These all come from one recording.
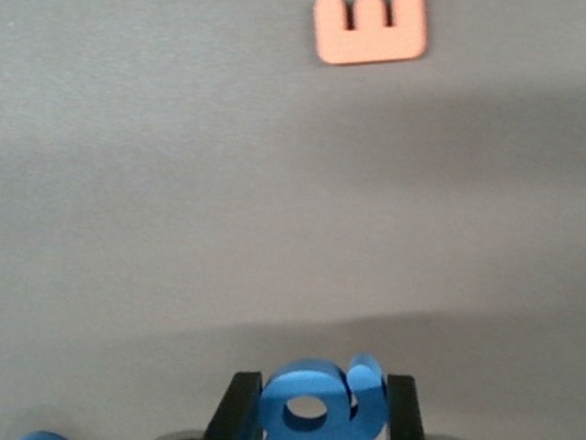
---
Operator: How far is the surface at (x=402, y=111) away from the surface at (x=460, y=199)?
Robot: roughly 3.4 cm
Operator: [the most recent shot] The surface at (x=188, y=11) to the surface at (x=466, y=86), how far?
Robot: roughly 9.1 cm
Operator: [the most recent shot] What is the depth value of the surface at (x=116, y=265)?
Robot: roughly 21.0 cm
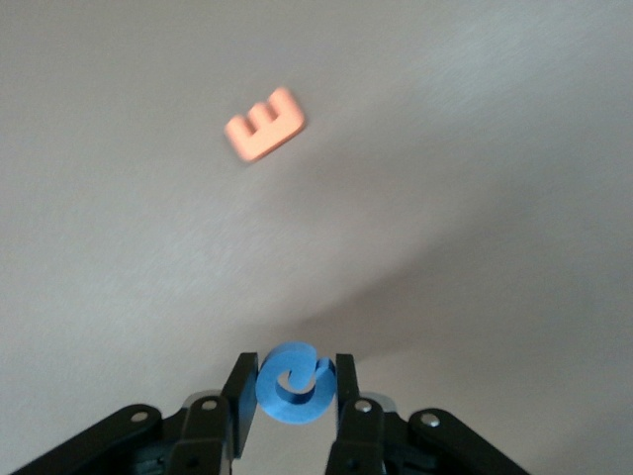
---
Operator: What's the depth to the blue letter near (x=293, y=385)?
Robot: roughly 15.2 cm
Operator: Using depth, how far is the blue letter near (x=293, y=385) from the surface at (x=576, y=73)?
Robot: roughly 18.7 cm
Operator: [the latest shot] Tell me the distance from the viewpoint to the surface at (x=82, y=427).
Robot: roughly 19.5 cm
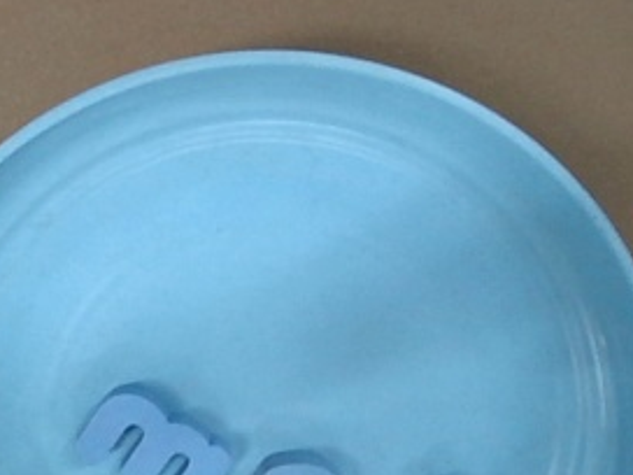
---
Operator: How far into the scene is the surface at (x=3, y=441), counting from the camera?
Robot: roughly 22.7 cm
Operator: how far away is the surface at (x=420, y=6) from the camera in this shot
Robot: roughly 22.5 cm
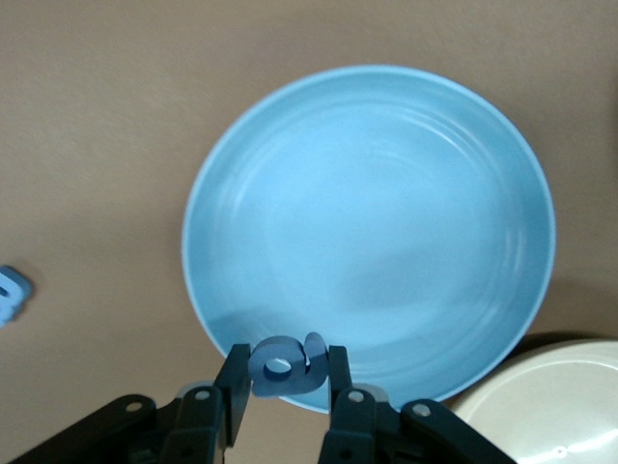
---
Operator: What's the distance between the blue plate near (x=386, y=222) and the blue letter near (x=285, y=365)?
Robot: roughly 10.3 cm
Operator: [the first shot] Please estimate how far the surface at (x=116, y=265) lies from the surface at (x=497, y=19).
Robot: roughly 14.9 cm
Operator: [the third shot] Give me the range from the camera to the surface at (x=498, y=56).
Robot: roughly 22.9 cm
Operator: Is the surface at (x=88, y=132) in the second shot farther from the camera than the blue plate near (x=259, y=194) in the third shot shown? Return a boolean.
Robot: false
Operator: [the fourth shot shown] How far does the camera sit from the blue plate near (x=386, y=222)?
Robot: roughly 21.5 cm
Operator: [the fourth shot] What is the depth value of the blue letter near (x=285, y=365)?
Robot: roughly 15.1 cm
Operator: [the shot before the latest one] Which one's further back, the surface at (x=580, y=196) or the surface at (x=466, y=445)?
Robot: the surface at (x=466, y=445)
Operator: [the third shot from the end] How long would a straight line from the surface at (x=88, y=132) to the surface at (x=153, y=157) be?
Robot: roughly 3.3 cm
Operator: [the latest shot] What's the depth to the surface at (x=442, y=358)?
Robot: roughly 23.2 cm
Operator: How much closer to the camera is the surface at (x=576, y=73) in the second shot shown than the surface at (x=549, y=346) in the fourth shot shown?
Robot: 4.8 cm
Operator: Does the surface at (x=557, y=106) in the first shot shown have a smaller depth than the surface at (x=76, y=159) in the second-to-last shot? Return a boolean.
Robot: true
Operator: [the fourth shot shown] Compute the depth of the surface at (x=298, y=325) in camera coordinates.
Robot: roughly 23.4 cm
